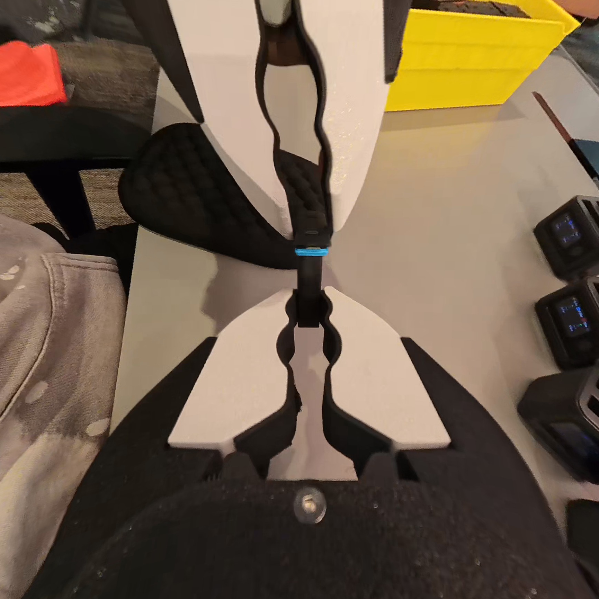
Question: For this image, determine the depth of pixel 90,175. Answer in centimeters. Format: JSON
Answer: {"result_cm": 107.4}

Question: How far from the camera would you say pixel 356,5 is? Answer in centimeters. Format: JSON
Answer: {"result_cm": 9.0}

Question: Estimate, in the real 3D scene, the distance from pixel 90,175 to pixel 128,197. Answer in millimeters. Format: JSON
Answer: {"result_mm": 1117}

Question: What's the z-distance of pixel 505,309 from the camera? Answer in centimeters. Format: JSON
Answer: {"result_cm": 26.4}

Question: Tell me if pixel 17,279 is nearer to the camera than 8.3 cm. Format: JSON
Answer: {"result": false}

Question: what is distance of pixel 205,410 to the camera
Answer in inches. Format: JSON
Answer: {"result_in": 2.8}

